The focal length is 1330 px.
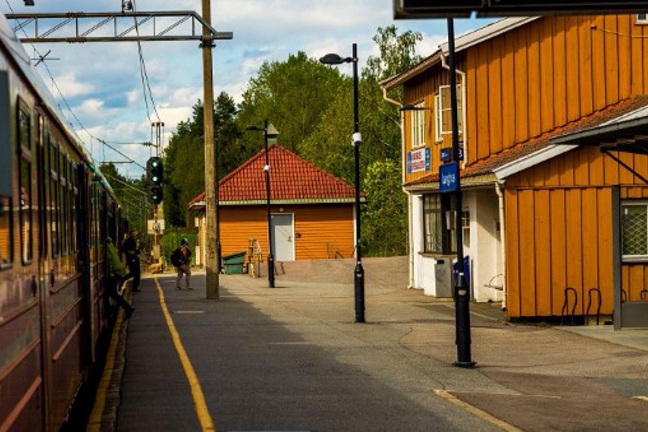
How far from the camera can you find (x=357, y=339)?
20.8m

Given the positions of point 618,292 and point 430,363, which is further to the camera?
point 618,292

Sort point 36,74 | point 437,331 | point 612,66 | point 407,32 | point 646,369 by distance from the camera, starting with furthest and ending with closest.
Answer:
point 407,32, point 612,66, point 437,331, point 646,369, point 36,74

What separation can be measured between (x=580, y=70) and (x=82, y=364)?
18.5m

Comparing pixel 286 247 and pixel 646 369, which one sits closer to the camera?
pixel 646 369

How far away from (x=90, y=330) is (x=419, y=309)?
1604 cm

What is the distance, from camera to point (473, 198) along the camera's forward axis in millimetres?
30859

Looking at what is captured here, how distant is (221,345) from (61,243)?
10.2m

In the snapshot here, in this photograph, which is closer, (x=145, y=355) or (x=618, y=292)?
(x=145, y=355)

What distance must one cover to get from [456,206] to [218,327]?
7.51 m

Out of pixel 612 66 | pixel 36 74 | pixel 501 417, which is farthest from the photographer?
pixel 612 66

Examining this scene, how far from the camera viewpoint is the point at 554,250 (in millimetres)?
25781

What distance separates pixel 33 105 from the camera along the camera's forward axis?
793cm

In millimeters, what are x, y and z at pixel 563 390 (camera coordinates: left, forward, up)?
(-2643, 14688, -1925)

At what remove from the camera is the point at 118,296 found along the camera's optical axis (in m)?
24.7

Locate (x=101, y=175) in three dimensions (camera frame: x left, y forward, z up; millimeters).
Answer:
(3845, 23031, 704)

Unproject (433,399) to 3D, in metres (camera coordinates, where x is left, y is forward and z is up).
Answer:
(-1.10, 13.40, -1.84)

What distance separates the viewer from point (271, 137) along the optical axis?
146 ft

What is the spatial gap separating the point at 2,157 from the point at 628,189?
70.8 feet

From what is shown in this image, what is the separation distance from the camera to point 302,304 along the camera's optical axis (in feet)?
102

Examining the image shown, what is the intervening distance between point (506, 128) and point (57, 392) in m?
21.6

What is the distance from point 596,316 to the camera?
25.6m

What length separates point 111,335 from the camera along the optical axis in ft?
74.3
